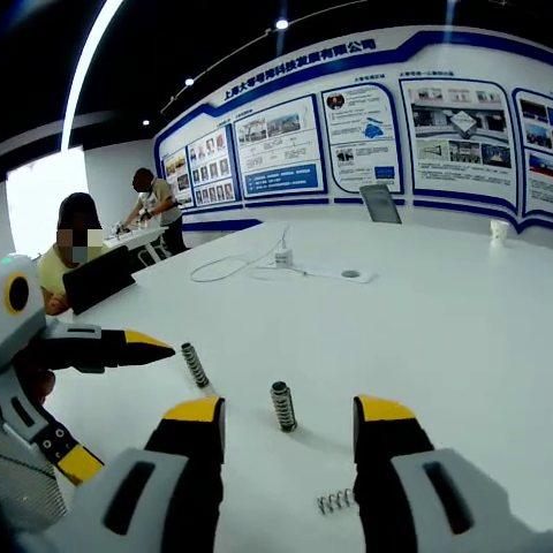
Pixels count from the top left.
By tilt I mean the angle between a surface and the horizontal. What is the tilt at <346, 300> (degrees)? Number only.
0
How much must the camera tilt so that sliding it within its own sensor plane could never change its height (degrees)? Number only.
68
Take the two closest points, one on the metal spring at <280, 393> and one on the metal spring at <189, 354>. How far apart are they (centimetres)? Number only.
11
